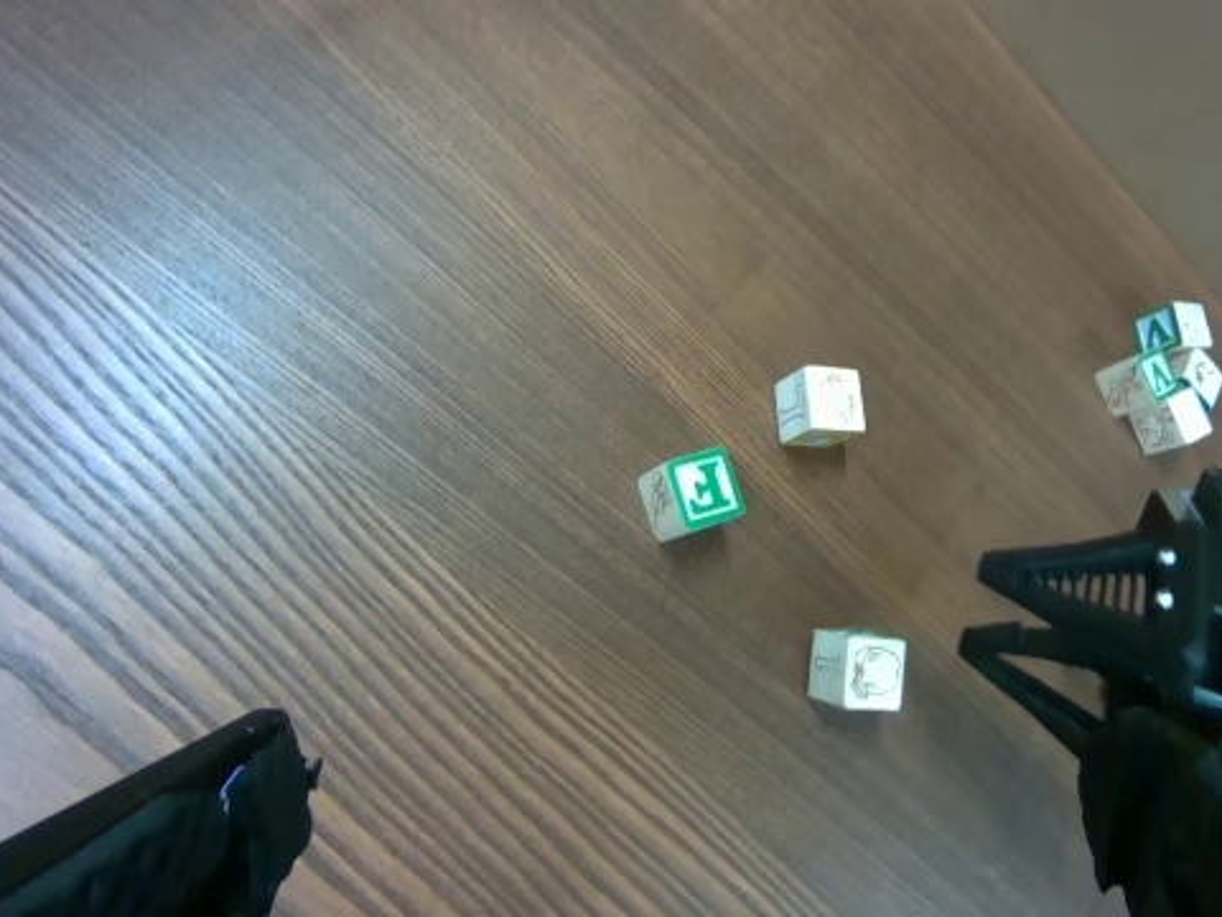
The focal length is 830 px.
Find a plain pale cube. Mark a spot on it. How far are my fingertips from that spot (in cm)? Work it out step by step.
Where the fingertips would meet: at (698, 753), depth ≈ 9.5 cm
Plain pale cube: at (821, 390), depth ≈ 37.4 cm
Forward = object depth - fingertip depth = 37.4 - 9.5 = 27.9 cm
Right of the fingertips ≈ 5.3 cm
Down from the fingertips ≈ -6.5 cm
Straight-line distance = √(forward² + right² + down²) = √(27.9² + 5.3² + (-6.5)²) = 29.1 cm
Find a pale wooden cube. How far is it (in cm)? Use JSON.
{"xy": [1172, 424], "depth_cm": 49.1}
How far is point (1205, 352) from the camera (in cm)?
51.4
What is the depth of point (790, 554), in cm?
38.1
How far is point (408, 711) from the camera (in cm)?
29.6
